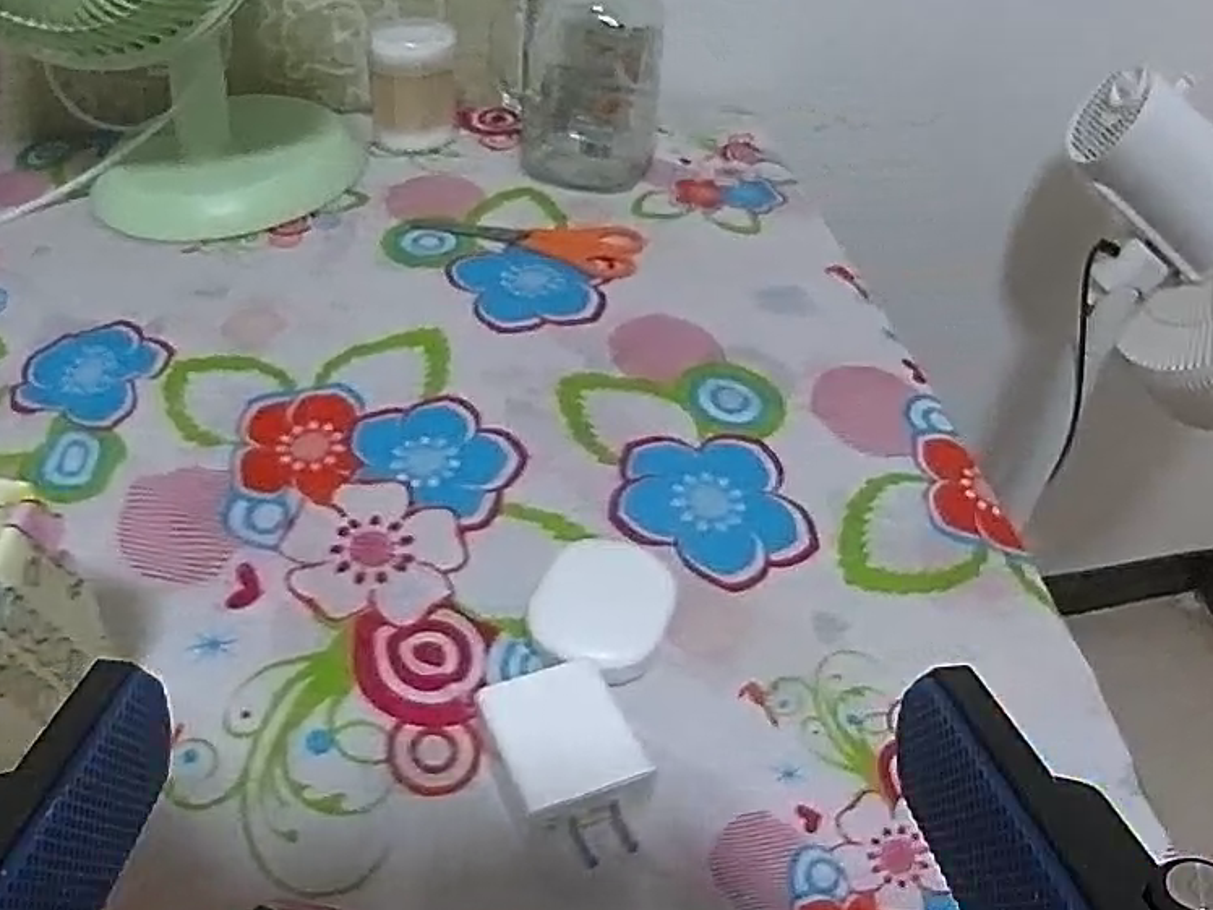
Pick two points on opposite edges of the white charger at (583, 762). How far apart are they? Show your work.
True span ≈ 4.1 cm
Endpoints: (504, 787), (642, 744)
Span in the image = √((642 − 504)² + (787 − 744)²) = 145 px
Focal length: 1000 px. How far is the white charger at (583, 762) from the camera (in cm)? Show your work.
Depth = focal length × true span / span in the image = 1000 × 4.1 / 145 = 28.3 cm
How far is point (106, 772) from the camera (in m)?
0.093
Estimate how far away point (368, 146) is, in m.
0.631
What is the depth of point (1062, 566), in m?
1.158
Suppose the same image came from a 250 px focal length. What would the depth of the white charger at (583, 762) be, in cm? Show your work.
Depth = focal length × true span / span in the image = 250 × 4.1 / 145 = 7.1 cm
